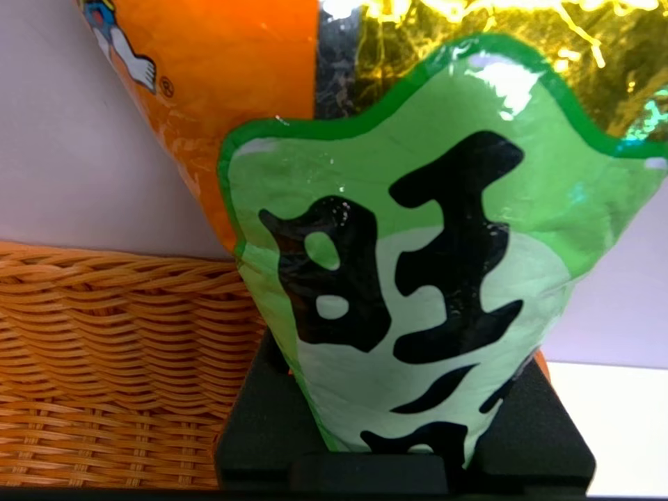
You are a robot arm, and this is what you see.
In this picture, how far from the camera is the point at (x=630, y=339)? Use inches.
About 9.9 inches.
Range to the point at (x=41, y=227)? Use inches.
Close to 6.1 inches.
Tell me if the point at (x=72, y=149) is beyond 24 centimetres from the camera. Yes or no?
no
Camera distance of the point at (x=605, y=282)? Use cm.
Close to 20.1 centimetres.
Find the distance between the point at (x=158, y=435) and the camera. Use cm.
Its depth is about 20.7 centimetres.
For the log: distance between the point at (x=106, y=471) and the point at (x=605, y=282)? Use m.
Approximately 0.237 metres.
